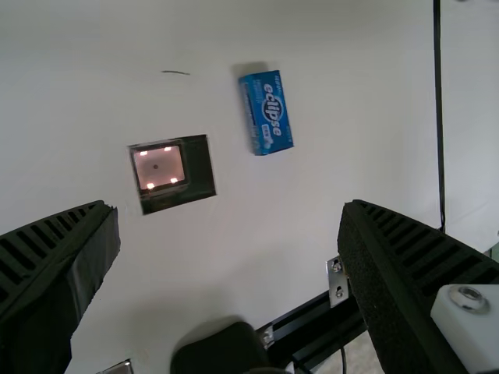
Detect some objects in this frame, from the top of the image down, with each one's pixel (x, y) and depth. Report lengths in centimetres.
- blue eclipse mint box: [263, 95]; 28.4 cm
- square black mirror: [170, 173]; 27.1 cm

